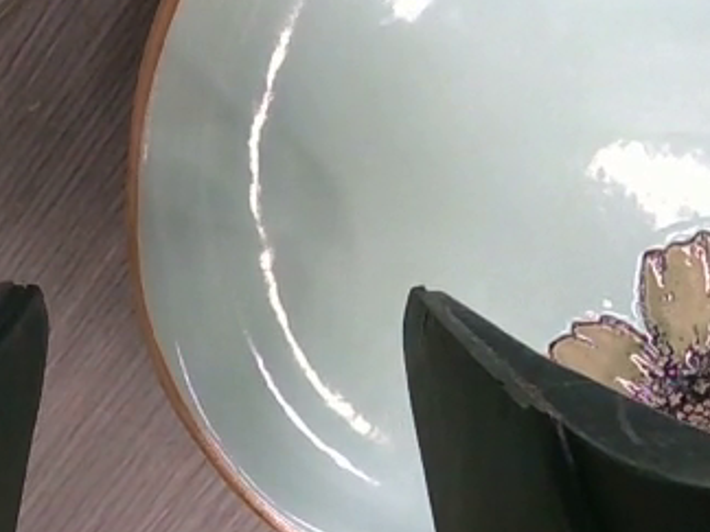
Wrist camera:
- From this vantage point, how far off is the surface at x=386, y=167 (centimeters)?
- About 18.7 centimeters
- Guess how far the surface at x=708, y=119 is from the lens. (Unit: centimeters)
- About 20.7 centimeters
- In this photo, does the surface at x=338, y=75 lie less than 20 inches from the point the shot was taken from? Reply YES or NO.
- YES
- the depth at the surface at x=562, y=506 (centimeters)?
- About 8.6 centimeters
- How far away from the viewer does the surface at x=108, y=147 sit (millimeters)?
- About 189 millimeters
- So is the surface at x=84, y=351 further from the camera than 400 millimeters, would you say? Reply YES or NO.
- NO
